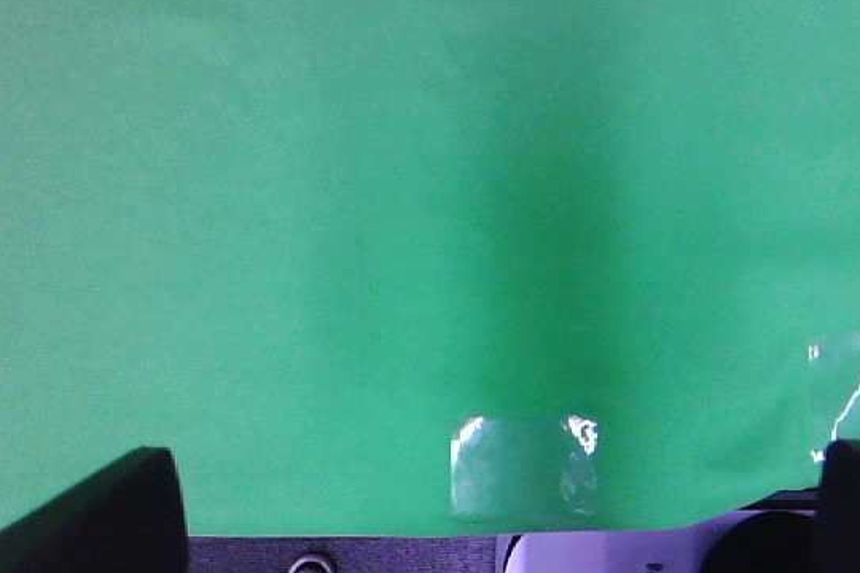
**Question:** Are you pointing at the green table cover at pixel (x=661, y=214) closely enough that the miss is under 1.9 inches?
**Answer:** No

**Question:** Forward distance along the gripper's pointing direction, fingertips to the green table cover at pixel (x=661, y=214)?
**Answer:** About 204 millimetres

